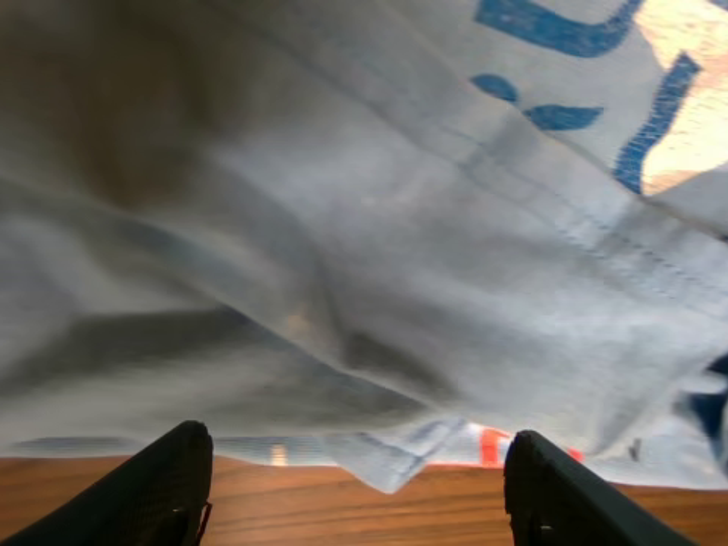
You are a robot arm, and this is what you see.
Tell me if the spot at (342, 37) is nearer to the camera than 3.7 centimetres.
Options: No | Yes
No
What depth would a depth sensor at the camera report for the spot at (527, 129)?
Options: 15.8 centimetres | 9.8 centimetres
9.8 centimetres
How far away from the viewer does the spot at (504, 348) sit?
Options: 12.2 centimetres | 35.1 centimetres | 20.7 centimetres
12.2 centimetres
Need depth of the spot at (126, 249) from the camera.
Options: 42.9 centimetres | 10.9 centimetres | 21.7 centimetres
10.9 centimetres
